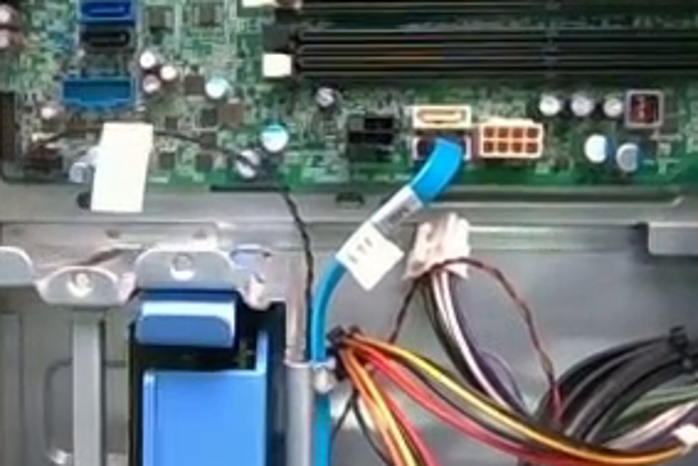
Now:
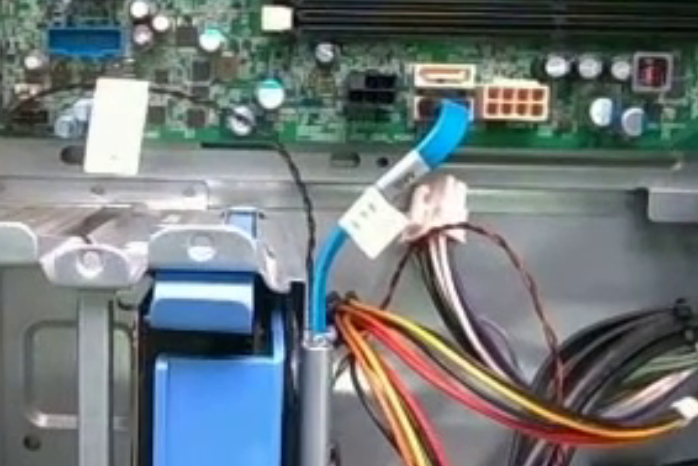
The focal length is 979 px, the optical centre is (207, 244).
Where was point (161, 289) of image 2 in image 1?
[148, 307]
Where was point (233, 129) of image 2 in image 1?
[239, 172]
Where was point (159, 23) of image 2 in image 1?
[166, 73]
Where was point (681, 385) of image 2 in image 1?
[686, 416]
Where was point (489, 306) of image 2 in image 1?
[492, 340]
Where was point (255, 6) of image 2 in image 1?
[258, 54]
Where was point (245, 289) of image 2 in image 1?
[226, 307]
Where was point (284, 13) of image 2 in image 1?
[285, 60]
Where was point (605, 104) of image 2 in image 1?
[599, 141]
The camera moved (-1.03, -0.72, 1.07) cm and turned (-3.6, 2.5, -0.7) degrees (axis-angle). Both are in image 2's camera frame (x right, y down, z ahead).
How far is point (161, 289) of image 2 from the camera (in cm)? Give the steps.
Same point in image 1: (148, 307)
Lens distortion: small
Without the rotation = (148, 307) rotated by (3.6, -2.5, 0.7) degrees = (105, 245)
Disparity in x = 105 - 161 = -56 px
Pixels from centre = 105 - 207 = -102 px
Depth = (focal length * move right - pixels from centre * move ahead) / disparity = (979 * (-1.03) - (-102) * 1.07) / (-56) = (-1008.37 - (-109.14)) / (-56) = -899.23 / (-56) = 16.1 cm
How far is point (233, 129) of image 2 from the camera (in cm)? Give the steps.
Same point in image 1: (239, 172)
Lens distortion: small
Without the rotation = (239, 172) rotated by (3.6, -2.5, 0.7) degrees = (198, 110)
Disparity in x = 198 - 233 = -35 px
Pixels from centre = 198 - 207 = -9 px
Depth = (focal length * move right - pixels from centre * move ahead) / disparity = (979 * (-1.03) - (-9) * 1.07) / (-35) = (-1008.37 - (-9.63)) / (-35) = -998.74 / (-35) = 28.5 cm
